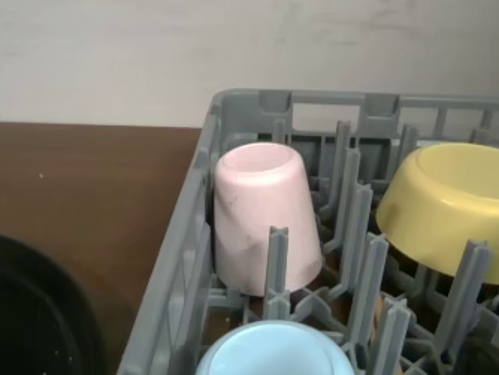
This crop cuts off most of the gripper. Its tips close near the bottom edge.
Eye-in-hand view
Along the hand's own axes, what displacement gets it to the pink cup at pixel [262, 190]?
right by 3.1 cm, down by 5.7 cm, forward by 19.7 cm

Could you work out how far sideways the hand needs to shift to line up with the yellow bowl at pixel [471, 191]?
right by 15.8 cm

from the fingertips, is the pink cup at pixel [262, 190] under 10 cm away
nope

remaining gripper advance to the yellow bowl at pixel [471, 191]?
about 19.5 cm

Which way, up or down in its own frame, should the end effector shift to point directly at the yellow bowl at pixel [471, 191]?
down

